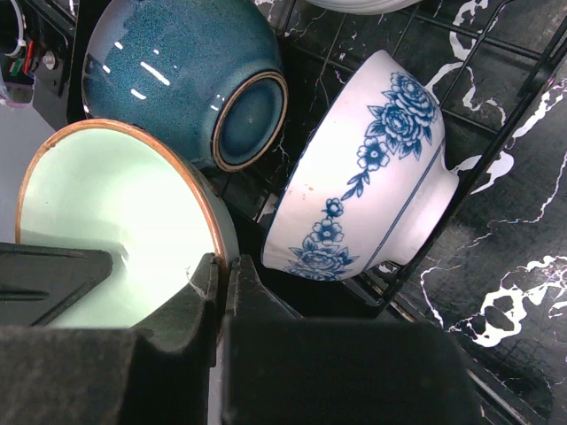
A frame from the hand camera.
Between the spot at pixel 345,301 and the spot at pixel 509,102, the lens is nearest to the spot at pixel 509,102.
The range from the camera to the spot at pixel 318,176 is 5.7 in.
Measured in 3D, the distance from the spot at pixel 522,401 to the spot at pixel 534,102 is 6.9 in.
From the lens, the spot at pixel 534,102 is about 8.1 in away.
The depth of the spot at pixel 410,327 is 1.4 in.
As far as I can tell, the spot at pixel 522,401 is 9.6 in from the camera.
